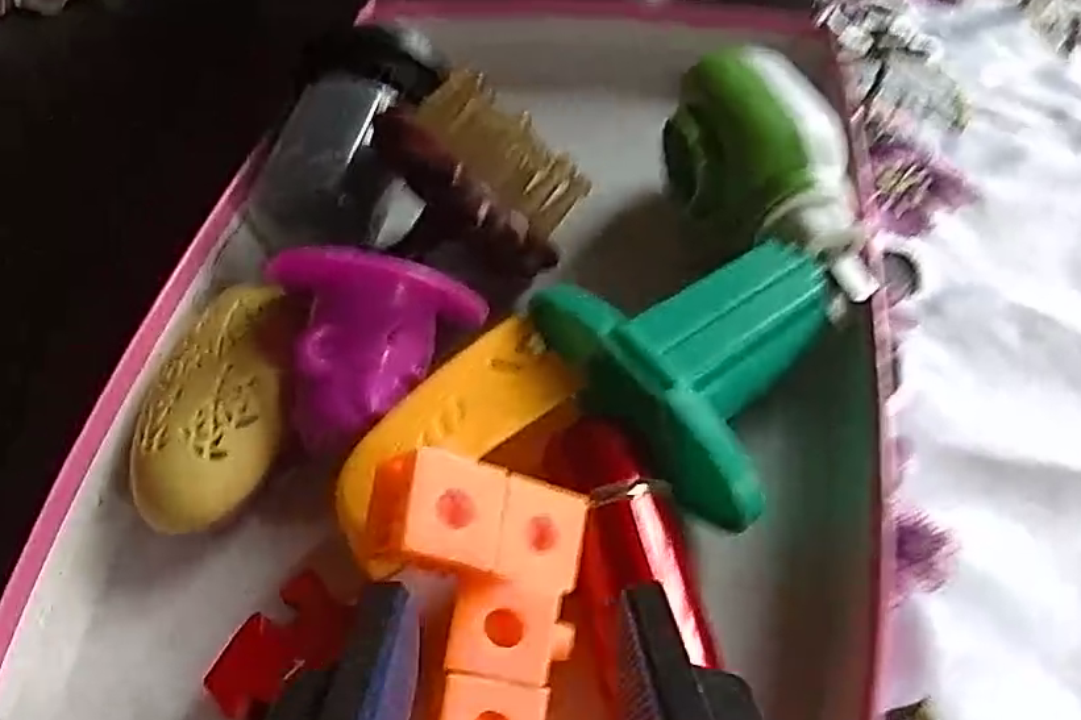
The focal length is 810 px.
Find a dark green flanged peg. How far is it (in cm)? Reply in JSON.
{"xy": [677, 375], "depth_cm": 16.9}
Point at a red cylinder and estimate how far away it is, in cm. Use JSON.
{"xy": [639, 561], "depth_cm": 16.2}
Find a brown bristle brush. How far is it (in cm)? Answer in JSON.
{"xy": [493, 171], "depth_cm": 20.2}
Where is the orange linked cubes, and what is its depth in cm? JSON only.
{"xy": [485, 614], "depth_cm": 13.0}
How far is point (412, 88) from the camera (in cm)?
24.1
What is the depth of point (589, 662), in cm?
16.9
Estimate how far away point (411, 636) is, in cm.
11.1
